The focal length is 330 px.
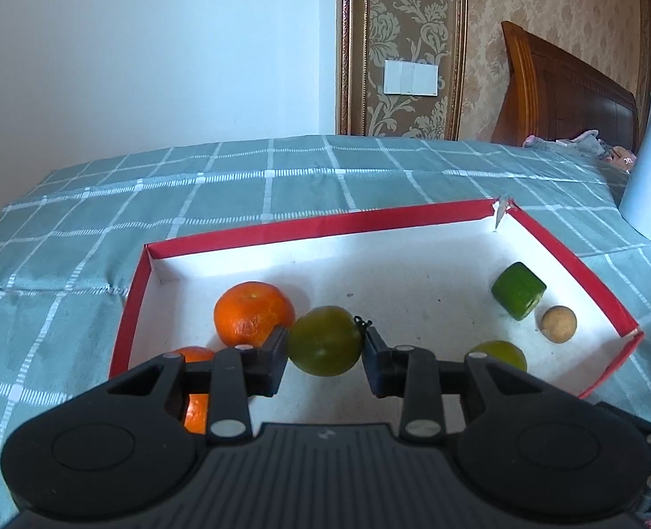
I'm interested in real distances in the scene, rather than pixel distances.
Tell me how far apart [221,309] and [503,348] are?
15.1cm

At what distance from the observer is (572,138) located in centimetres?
104.9

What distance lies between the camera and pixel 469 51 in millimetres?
810

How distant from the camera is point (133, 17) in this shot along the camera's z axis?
49.3 cm

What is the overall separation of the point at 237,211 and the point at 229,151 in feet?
0.690

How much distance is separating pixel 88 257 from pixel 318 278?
22.3cm

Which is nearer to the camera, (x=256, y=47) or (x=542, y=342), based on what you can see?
(x=542, y=342)

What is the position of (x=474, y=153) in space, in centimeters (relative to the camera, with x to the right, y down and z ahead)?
(26.3, -19.3, 52.0)

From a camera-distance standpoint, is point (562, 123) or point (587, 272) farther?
point (562, 123)

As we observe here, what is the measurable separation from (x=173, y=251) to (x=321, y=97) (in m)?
0.678

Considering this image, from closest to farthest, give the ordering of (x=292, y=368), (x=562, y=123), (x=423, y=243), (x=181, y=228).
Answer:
(x=292, y=368)
(x=423, y=243)
(x=181, y=228)
(x=562, y=123)

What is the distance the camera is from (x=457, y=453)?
2.05 inches

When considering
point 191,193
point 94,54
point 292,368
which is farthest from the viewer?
point 94,54

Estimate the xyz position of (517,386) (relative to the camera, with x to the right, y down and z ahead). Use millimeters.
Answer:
(53, 34, 76)

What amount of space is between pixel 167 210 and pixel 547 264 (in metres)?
0.382

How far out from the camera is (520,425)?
2.19 inches

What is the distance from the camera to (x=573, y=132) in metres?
1.042

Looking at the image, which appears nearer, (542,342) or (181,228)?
(542,342)

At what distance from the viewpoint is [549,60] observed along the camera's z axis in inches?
33.79

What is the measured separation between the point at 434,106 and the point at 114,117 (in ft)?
2.759

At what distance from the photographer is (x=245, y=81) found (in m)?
0.689

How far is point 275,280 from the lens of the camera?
240 mm

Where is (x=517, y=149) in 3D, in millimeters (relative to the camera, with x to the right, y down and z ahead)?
(402, -236, 581)
